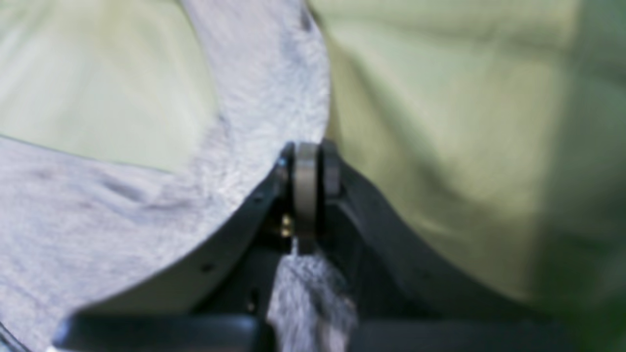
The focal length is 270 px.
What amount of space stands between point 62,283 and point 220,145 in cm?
13.9

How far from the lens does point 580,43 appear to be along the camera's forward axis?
0.16 metres

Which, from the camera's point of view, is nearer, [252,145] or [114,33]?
[252,145]

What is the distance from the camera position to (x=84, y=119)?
0.729 ft

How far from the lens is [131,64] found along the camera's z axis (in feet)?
0.74

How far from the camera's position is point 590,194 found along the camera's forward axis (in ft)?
0.47

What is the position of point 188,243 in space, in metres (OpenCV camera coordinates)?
(-0.084, 0.045, 0.178)

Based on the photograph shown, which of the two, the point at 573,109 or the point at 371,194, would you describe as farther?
the point at 573,109

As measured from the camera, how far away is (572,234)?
0.464 feet

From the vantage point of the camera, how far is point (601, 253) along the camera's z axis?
0.14m

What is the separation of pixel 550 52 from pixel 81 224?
0.34 meters

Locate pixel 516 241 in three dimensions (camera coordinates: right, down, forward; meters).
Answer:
(0.111, 0.035, 0.145)

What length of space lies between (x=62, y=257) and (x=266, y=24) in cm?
22.5

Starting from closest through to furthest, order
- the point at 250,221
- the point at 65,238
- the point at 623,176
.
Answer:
the point at 250,221 → the point at 623,176 → the point at 65,238

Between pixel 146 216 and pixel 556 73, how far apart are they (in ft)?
0.93

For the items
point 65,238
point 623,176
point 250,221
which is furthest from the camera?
point 65,238

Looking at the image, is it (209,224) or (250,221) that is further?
(209,224)

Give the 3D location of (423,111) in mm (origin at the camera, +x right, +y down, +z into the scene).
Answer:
(70, -41, 171)

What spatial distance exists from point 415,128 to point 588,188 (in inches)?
3.84

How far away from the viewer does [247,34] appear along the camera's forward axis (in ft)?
0.69

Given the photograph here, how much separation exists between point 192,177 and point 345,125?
0.11 metres

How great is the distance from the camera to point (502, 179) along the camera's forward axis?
15.4 centimetres

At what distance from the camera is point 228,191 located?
17.7 centimetres
